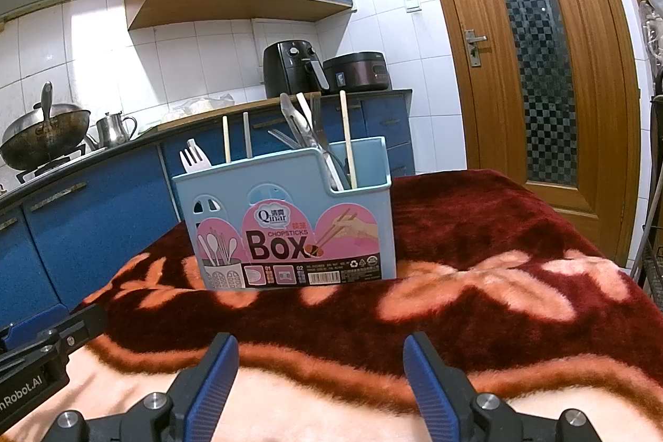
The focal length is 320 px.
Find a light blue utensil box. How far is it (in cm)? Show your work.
Location: (305, 233)
Edges: (277, 152), (299, 286)
Size in the image = √((299 - 277)² + (286 - 152)²) = 136 px
Real size ≈ 11.2 cm
Distance from the camera = focal length × real size / size in the image = 320 × 11.2 / 136 = 26.4 cm
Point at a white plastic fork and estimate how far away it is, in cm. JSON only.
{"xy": [193, 159], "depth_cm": 30.5}
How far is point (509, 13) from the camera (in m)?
0.905
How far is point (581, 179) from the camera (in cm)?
103.2
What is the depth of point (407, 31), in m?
1.266
